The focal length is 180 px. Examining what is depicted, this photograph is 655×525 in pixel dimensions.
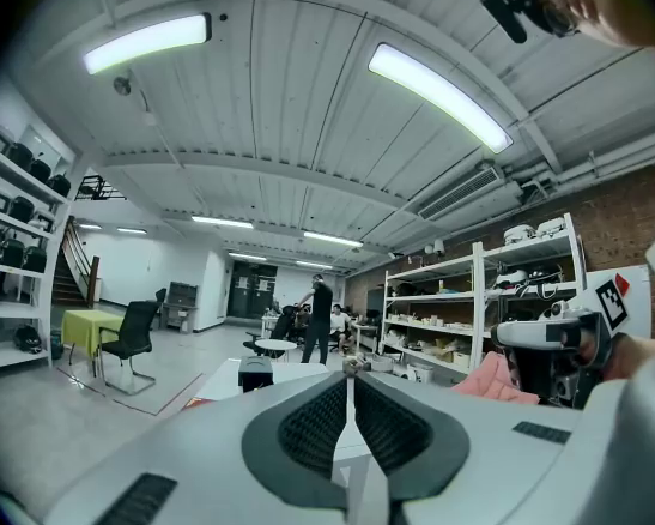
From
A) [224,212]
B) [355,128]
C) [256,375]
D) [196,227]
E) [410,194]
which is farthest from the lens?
[196,227]

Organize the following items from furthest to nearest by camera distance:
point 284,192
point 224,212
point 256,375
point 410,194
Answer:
point 224,212
point 284,192
point 410,194
point 256,375

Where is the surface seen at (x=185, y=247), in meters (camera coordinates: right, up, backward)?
(-4.121, 0.512, -4.660)

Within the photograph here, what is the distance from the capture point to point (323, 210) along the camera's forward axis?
11.313 feet

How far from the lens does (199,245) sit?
15.675 feet

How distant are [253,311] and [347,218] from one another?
14.621 feet

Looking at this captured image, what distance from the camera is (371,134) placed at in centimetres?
171.7

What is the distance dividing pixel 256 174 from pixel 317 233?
1.631 m

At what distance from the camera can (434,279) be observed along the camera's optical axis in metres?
3.009

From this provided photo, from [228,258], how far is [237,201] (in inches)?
133.32

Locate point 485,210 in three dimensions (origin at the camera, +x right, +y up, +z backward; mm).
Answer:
(2126, 780, -1934)

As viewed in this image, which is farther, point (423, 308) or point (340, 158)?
point (423, 308)

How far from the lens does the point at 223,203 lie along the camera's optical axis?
11.381ft

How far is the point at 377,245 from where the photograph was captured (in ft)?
15.630

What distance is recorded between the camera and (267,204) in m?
3.441

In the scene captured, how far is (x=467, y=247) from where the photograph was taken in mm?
2450

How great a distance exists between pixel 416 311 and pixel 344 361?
5.795 ft

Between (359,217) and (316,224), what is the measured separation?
105.1cm

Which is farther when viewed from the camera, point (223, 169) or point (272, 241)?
point (272, 241)

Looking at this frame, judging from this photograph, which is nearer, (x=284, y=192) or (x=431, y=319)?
(x=431, y=319)

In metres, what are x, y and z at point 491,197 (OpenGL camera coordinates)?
(1.968, 0.868, -1.674)

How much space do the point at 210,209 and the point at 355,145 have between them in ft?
11.236

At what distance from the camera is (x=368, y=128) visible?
5.425 feet
